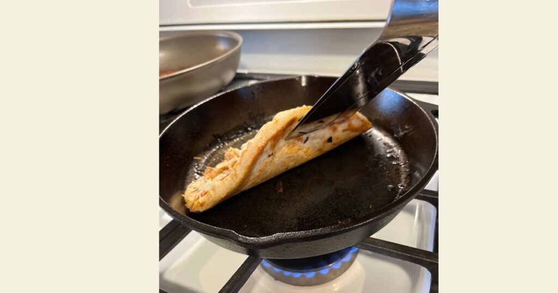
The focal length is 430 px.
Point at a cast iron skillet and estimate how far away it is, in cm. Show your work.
Pixel: (308, 187)
Edge pixels: (159, 178), (436, 167)
Size in pixels = √((436 − 159)² + (178 − 167)²) = 277 px
Actual size ≈ 25.0 cm
Distance = focal length × actual size ÷ size in pixels = 430 × 25.0 ÷ 277 = 38.8 cm
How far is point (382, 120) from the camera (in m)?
0.447
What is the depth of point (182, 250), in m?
0.396
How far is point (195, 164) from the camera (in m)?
0.431
